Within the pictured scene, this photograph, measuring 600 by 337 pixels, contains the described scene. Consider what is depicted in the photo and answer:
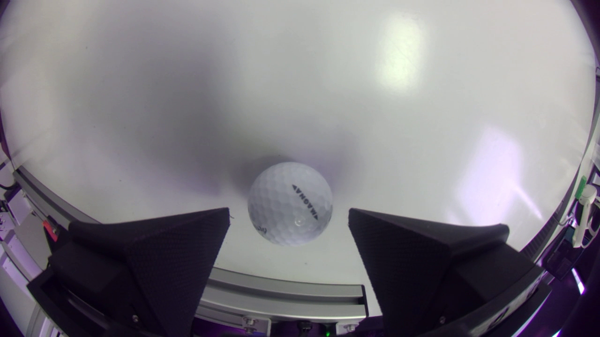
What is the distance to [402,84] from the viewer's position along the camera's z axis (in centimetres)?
9.6

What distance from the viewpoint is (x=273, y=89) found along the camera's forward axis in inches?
4.00

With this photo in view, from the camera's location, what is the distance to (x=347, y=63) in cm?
9.4

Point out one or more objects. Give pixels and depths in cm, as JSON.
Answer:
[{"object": "white golf ball", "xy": [289, 204], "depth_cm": 9.2}]

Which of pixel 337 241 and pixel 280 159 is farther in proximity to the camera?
pixel 337 241

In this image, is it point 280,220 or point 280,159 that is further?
point 280,159

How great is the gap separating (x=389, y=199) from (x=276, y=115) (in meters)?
0.090

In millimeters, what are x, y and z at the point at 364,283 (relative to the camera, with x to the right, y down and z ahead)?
(74, 129, 184)

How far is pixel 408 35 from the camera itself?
0.083 meters

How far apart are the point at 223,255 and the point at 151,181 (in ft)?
0.288

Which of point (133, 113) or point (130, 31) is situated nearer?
point (130, 31)

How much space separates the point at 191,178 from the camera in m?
0.130

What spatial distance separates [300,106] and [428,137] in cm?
7.7

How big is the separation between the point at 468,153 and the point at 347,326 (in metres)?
0.187

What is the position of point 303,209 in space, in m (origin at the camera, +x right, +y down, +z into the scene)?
(0.005, 0.023, 0.092)

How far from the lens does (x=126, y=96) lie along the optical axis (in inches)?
4.09

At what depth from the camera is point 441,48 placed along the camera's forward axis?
8.3 cm

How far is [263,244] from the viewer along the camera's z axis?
6.14 inches
